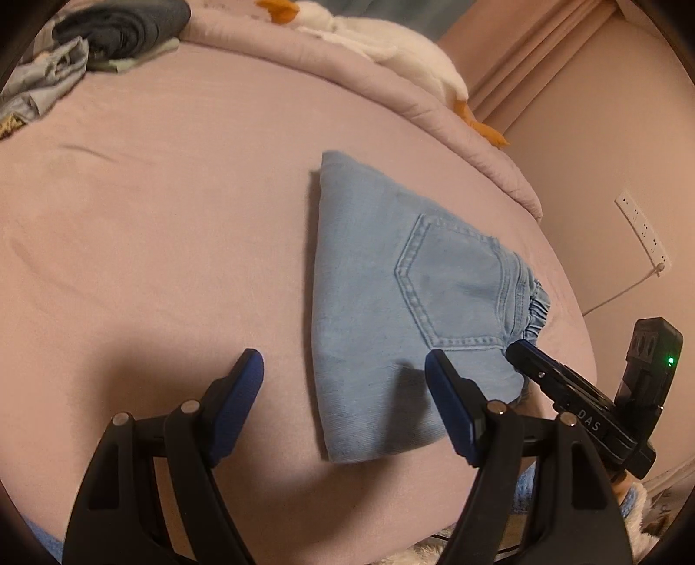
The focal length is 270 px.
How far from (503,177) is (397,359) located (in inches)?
29.61

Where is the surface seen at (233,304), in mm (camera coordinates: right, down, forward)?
(-58, 10, 123)

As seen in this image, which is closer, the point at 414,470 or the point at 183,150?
the point at 414,470

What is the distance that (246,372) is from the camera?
0.291ft

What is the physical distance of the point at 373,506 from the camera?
9.9 centimetres

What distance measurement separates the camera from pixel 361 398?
109 millimetres

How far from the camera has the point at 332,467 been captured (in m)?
0.103

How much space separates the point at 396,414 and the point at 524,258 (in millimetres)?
454

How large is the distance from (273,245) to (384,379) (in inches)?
3.84

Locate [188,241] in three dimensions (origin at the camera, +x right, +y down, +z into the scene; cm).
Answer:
(-8.8, -2.3, 12.5)

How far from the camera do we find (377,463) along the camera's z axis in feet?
0.374

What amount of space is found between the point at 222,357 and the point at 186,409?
4.4 cm

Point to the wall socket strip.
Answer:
[643,230]

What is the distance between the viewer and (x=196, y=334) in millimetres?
105

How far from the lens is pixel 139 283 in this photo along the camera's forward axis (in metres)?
0.099

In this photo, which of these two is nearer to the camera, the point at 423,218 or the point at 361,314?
the point at 361,314

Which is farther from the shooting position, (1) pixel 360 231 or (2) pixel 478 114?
(2) pixel 478 114

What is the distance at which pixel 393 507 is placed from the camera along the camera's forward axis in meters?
0.102
